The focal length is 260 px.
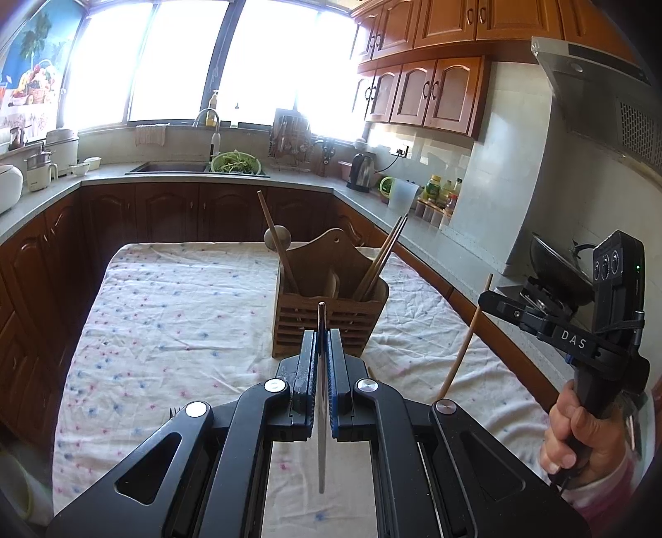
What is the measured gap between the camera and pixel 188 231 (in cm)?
121.4

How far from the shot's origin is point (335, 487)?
20.6 cm

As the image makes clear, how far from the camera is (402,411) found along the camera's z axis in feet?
0.201

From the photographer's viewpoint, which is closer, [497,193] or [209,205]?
[497,193]

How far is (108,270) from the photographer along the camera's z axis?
16.71 inches

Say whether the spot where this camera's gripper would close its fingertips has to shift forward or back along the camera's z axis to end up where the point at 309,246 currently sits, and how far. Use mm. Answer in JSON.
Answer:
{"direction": "forward", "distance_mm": 223}

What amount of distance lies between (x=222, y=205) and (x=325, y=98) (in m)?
1.293

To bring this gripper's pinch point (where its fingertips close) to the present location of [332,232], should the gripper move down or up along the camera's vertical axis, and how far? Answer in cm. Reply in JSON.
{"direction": "up", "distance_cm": 8.9}

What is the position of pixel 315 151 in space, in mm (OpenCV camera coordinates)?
(-17, -819, 1613)

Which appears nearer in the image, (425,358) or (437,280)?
(425,358)

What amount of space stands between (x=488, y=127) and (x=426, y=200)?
58.2 cm

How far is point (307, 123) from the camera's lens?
1.497m

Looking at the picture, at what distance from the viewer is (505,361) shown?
1.557ft

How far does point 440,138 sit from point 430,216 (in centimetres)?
50.8

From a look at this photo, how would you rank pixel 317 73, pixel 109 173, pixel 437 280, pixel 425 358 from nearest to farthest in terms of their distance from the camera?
pixel 425 358, pixel 437 280, pixel 109 173, pixel 317 73

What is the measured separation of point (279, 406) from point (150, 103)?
2159 millimetres

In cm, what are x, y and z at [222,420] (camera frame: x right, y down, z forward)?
(-2.7, 4.3, 6.1)

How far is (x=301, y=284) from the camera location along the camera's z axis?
0.372 m

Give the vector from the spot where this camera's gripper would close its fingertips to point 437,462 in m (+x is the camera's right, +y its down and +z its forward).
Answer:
(0.031, 0.015, -0.083)

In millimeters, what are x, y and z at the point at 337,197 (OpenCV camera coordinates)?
(102, -398, 1333)

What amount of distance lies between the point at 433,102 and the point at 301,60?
1.207 meters

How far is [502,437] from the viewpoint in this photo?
0.265 metres

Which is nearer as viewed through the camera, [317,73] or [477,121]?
[477,121]

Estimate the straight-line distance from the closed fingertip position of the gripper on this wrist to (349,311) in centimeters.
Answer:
21.3

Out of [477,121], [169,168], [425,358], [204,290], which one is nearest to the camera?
[425,358]

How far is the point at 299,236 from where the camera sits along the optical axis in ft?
4.784

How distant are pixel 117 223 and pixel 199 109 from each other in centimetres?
105.5
